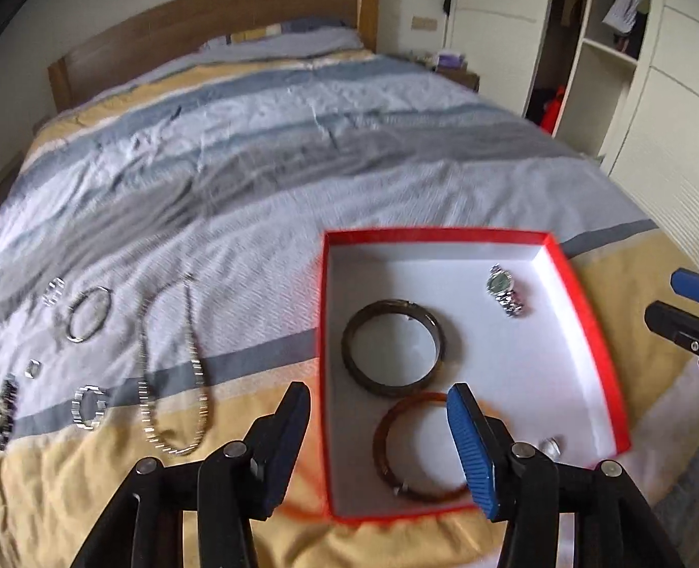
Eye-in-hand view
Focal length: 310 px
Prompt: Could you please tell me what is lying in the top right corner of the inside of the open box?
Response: A silver-coloured wristwatch

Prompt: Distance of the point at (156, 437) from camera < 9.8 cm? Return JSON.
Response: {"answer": false}

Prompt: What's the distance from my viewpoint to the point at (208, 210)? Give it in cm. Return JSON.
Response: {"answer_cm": 34.4}

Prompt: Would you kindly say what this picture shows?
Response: The picture shows dark gripper fingers in front of a bed with jewellery laid out on it, some of it inside an open box.

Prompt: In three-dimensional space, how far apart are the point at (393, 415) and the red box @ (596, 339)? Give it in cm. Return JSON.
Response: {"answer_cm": 16.8}

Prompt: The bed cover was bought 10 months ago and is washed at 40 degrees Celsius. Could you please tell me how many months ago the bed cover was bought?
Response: The bed cover was bought 10 months ago.

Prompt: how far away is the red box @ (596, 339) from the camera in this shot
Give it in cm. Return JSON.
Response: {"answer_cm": 18.4}

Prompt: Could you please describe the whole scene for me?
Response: A bed with a striped cover in grey, white and yellow fills most of the view, with a wooden headboard at the far end and a partly open white wardrobe on the right. Various pieces of jewellery are spread over the left side of the cover, and more sit in an open box with a red rim and a pale interior. Dark gripper fingers reach in from the bottom of the picture, and part of another dark and blue device shows at the right edge.

